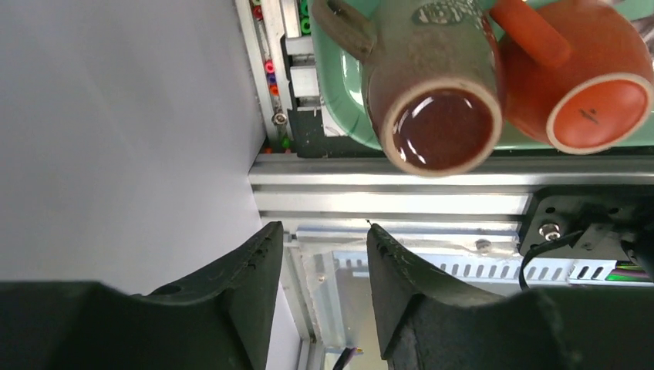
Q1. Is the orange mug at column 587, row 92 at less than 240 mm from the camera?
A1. Yes

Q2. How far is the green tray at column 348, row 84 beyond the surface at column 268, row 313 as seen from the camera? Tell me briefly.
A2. 70 mm.

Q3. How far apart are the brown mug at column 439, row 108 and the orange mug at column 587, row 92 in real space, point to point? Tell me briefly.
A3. Around 71 mm, point to point.

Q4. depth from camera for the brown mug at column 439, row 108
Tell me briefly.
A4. The camera is 113 mm from the brown mug at column 439, row 108.

